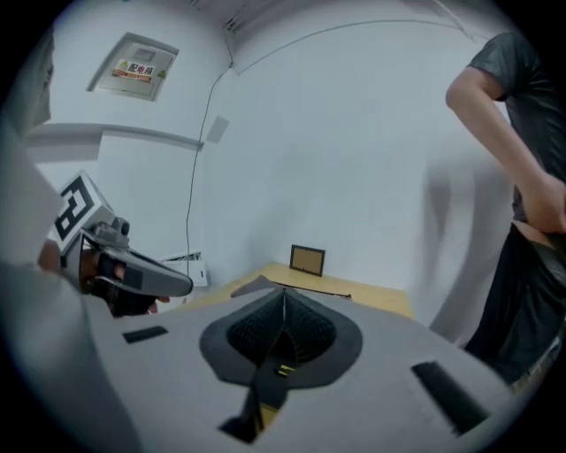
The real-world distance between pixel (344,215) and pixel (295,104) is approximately 571 millimetres.
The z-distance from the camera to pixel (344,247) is 483 millimetres.
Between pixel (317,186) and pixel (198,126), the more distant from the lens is pixel (198,126).
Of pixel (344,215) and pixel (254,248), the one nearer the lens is pixel (344,215).
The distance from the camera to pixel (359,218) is 445 millimetres.
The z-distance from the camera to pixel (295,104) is 519 millimetres.
